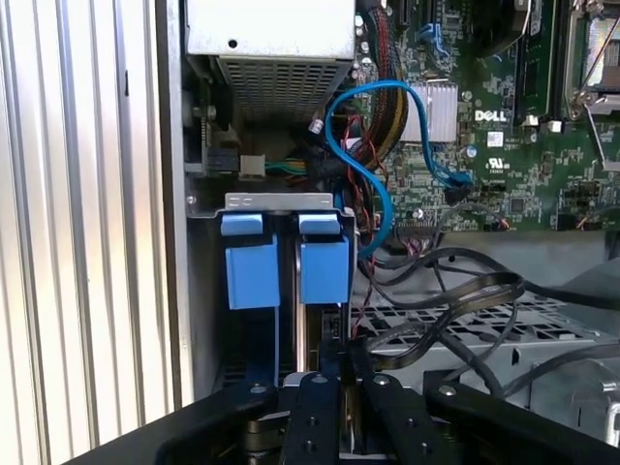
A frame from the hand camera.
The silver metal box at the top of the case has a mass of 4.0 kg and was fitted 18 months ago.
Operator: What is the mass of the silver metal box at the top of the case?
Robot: The silver metal box has a mass of 4.0 kg.
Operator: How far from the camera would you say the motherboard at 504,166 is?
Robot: around 308 mm
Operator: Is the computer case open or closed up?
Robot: The computer case is open, with its insides showing.
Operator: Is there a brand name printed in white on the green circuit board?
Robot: Yes, there is.
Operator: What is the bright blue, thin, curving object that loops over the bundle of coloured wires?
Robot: Cable
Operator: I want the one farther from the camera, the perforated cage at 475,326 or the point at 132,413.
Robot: the point at 132,413
